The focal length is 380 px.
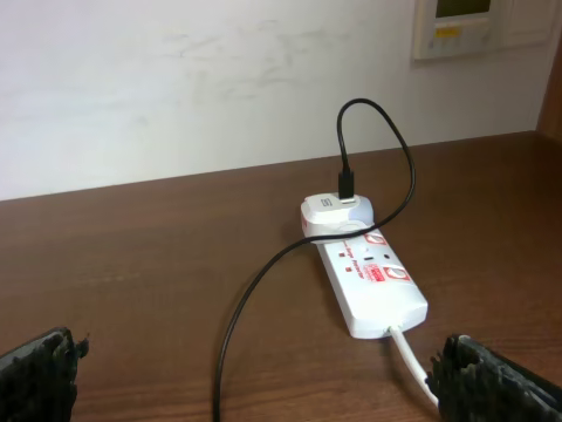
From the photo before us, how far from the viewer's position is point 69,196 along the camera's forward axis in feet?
1.926

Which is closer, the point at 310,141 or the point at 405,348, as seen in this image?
the point at 405,348

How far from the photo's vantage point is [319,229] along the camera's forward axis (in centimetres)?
37.6

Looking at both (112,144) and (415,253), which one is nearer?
(415,253)

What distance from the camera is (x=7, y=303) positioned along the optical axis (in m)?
0.375

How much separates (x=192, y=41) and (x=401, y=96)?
33.2 centimetres

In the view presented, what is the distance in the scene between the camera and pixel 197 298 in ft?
1.202

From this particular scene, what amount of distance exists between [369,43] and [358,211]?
0.312 meters

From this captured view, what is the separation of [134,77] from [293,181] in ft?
0.903

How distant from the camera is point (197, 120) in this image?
1.896ft

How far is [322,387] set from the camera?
0.277 m

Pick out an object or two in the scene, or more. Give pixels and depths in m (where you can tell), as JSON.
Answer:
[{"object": "black cable", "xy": [235, 317]}, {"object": "white cord", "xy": [411, 359]}, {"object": "socket", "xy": [370, 281], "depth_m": 0.333}, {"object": "wall panel", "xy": [464, 24], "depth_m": 0.569}]

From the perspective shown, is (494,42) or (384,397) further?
(494,42)

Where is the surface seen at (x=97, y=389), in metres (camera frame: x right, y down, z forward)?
(-0.141, 0.137, 0.283)

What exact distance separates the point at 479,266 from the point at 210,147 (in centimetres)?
40.9

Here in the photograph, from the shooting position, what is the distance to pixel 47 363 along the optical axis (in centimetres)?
7.9

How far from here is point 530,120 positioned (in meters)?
0.679

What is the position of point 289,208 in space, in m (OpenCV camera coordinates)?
(0.011, -0.004, 0.507)
